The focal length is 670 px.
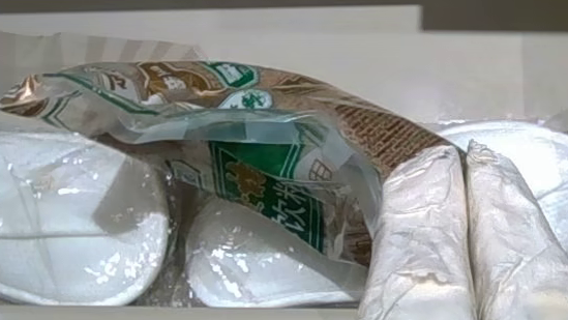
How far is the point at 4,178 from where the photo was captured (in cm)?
47.2

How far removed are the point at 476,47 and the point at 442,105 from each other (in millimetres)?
50

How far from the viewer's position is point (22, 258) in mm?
455

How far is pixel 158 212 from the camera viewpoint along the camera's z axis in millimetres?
441

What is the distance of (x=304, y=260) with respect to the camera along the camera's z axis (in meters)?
0.421

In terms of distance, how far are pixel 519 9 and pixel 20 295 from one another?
384 mm

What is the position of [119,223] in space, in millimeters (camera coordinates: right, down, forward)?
(-101, 40, 443)

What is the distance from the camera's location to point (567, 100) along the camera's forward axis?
0.436 metres

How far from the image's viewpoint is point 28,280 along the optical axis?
45.1 cm

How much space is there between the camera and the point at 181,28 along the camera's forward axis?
51.7cm

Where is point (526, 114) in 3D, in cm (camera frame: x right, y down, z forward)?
(16.5, -3.2, 44.1)

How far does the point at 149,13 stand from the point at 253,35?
0.080 m

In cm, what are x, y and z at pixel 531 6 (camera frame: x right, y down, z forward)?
(17.7, -11.0, 46.4)

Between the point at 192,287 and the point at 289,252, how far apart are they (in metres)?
0.065

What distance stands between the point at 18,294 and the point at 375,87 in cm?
26.7

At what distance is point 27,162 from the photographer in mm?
473

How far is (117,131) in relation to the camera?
0.307 m
